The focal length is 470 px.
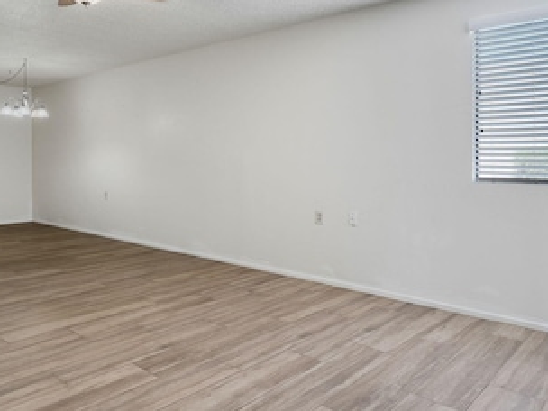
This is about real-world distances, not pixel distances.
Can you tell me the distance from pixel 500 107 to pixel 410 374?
2078mm

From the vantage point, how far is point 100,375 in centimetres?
252

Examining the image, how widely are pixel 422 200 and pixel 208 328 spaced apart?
2004mm

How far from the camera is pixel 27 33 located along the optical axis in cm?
434

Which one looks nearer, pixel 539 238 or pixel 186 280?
pixel 539 238

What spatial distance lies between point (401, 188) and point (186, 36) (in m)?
2.64

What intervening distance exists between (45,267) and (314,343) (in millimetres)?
3104

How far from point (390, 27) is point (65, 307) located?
349 centimetres

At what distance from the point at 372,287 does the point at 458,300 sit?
67 centimetres

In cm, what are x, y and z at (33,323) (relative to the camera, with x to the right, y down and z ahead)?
(-171, 83, 318)

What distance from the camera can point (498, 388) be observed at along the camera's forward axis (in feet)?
9.24

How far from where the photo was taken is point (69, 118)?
282 inches

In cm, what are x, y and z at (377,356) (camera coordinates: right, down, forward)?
(56, 87, 310)

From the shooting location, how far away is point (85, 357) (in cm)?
272

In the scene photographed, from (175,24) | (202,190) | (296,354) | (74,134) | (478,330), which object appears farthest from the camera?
(74,134)

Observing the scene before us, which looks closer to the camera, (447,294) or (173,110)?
(447,294)

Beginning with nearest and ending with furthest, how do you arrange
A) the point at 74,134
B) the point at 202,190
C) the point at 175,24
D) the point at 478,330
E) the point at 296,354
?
the point at 296,354 → the point at 478,330 → the point at 175,24 → the point at 202,190 → the point at 74,134

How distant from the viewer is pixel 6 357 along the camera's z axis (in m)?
2.63

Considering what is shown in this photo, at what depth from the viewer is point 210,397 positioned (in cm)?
242

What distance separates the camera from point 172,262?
5301 mm

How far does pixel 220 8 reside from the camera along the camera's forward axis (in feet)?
13.0

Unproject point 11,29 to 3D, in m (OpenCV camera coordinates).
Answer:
(-2.63, -1.76, 4.19)

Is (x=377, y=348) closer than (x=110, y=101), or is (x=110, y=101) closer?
(x=377, y=348)
